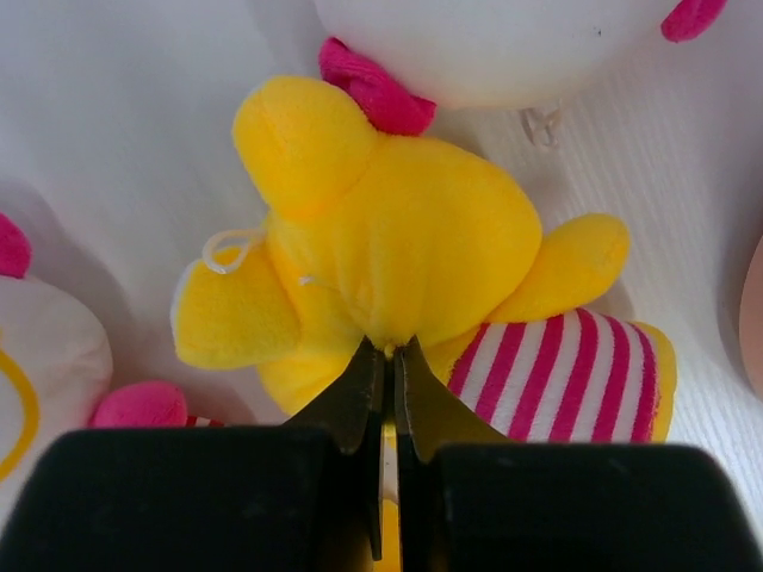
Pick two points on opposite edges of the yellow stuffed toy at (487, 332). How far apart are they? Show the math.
Real size: about 14.4 cm
Edge pixels: (262, 226), (669, 418)
Size in pixels = sqrt((669 - 262)^2 + (418 - 226)^2) = 450 px
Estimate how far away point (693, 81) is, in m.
0.176
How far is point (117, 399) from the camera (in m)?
0.166
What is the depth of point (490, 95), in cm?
12.9
